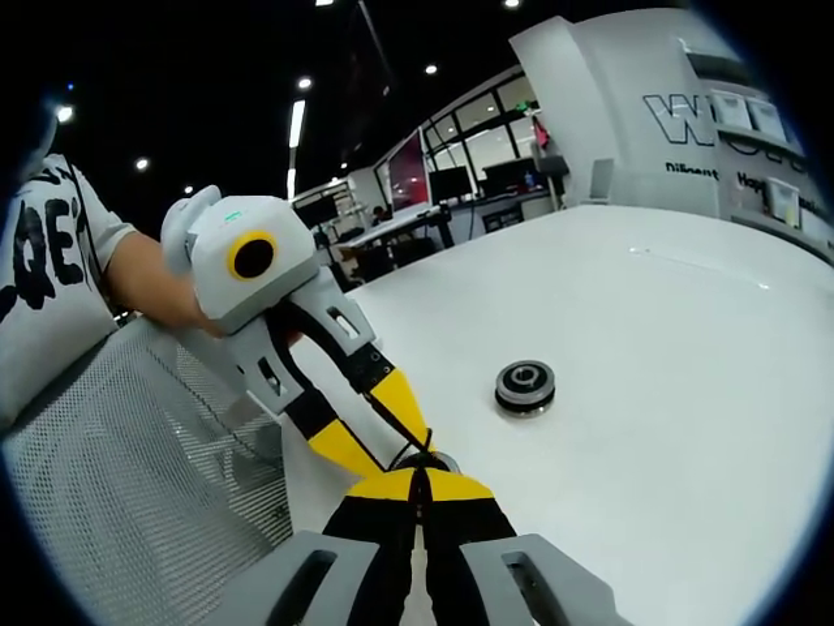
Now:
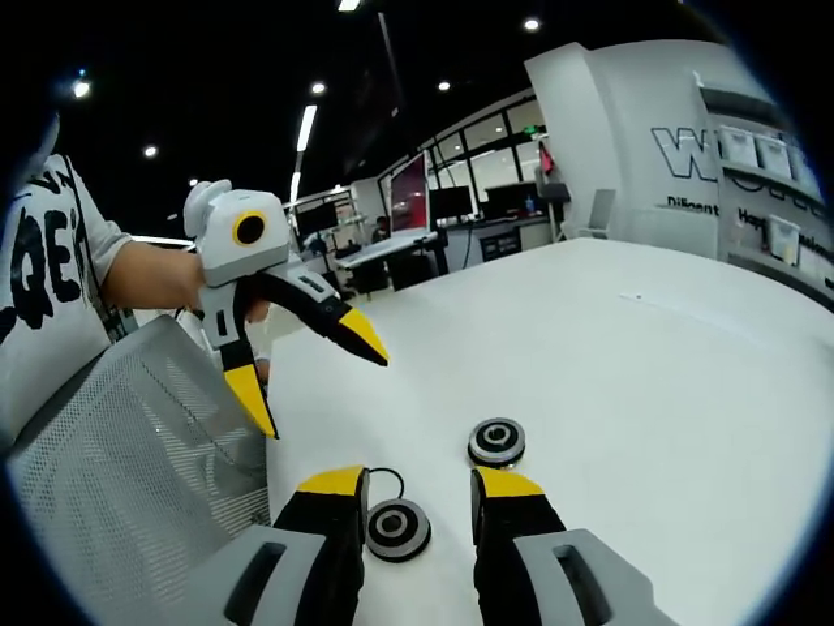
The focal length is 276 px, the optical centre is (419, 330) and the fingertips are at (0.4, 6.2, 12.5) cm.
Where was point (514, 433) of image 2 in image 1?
[542, 373]
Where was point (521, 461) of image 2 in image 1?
[553, 401]
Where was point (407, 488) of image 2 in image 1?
[435, 437]
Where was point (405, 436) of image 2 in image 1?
[428, 390]
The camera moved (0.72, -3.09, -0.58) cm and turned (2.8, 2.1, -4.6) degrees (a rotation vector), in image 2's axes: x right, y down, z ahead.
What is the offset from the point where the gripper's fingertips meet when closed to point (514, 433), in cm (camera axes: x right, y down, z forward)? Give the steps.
Match in image 1: (542, 373)
Lens distortion: too large to triangulate
Depth by eye ≈ 18.2 cm
Right of the camera ≈ 6.8 cm
Down from the camera ≈ 7.5 cm
From the fingertips = (right, down, depth) - fingertips = (6.8, 7.5, 18.2) - (0.4, 6.2, 12.5) = (6.4, 1.3, 5.7) cm
Between the fingers? no
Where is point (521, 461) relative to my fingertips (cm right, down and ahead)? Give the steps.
Match in image 1: (553, 401)
Lens distortion: too large to triangulate
Depth by eye ≈ 17.9 cm
Right of the camera ≈ 7.6 cm
Down from the camera ≈ 9.7 cm
From the fingertips = (right, down, depth) - fingertips = (7.6, 9.7, 17.9) - (0.4, 6.2, 12.5) = (7.2, 3.5, 5.4) cm
Between the fingers? no
